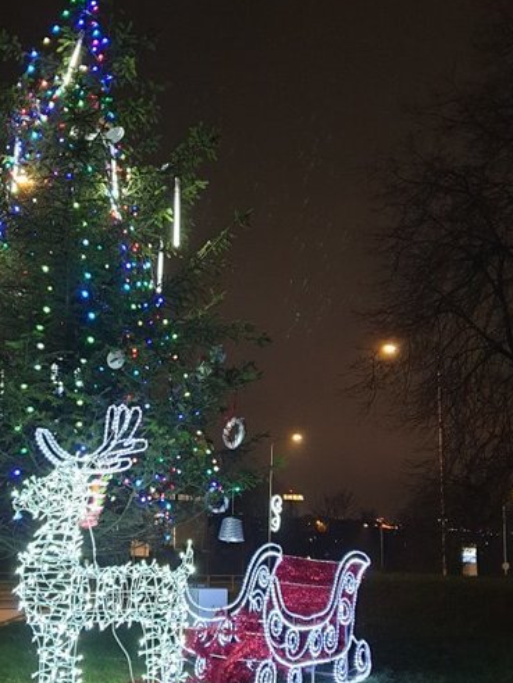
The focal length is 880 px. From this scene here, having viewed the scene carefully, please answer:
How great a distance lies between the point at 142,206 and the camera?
40.7 ft

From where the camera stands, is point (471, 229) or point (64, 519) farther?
point (471, 229)

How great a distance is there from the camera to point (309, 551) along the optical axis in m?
41.9

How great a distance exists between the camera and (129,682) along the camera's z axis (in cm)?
1046

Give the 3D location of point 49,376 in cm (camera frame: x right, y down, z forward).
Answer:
(-243, 41, 1015)

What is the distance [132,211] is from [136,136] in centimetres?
135

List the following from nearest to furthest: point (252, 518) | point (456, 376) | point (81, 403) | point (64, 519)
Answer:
point (64, 519), point (81, 403), point (456, 376), point (252, 518)

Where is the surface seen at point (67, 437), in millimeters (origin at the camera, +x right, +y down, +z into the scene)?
(-2213, 1127, 10091)

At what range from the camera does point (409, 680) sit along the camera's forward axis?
1083cm

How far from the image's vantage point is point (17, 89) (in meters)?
12.0

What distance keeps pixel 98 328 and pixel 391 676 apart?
19.1 ft

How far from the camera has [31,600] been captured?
321 inches

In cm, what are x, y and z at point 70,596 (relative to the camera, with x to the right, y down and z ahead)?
(-177, 243, 811)

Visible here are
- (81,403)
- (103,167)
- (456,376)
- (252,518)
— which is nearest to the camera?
(81,403)

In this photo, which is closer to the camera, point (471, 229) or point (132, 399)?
point (132, 399)

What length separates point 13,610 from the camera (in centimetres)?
2184

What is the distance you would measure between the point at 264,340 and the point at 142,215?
2446 millimetres

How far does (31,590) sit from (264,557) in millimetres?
3484

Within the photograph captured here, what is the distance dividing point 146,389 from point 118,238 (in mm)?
2185

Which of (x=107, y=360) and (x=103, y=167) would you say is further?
(x=103, y=167)

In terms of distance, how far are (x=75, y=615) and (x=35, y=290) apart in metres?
4.30

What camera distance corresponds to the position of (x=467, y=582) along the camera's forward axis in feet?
57.3

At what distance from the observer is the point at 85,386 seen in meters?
10.3
